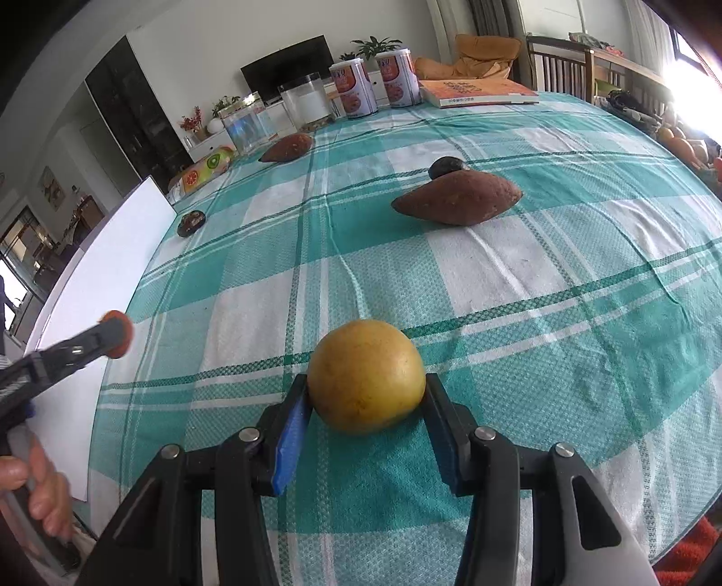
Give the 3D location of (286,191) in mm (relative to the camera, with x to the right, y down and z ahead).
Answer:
(-93, -141, 298)

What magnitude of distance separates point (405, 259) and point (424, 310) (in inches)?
1.72

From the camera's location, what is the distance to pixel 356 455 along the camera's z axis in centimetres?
11.5

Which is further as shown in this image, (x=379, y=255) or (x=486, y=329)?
(x=379, y=255)

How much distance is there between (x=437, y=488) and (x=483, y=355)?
68 millimetres

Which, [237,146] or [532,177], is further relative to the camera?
[237,146]

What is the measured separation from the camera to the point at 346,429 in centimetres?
9.9

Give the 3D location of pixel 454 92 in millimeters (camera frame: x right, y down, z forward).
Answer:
(159, -389, 362)

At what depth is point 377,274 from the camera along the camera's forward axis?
17.9cm

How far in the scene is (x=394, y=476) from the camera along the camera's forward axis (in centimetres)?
10.5

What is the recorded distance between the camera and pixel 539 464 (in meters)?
0.062

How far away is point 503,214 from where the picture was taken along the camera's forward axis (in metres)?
0.184

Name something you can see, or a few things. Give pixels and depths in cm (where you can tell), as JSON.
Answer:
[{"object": "yellow round fruit", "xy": [367, 381], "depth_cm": 9.3}, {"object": "dark round fruit", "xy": [446, 167], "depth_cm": 18.8}, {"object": "tangerine", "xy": [128, 333]}]

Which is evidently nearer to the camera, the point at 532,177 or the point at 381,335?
the point at 381,335

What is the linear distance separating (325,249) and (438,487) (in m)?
0.176

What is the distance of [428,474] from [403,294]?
10.0 centimetres

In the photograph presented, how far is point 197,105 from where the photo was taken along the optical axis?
1.910m

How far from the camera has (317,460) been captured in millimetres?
117
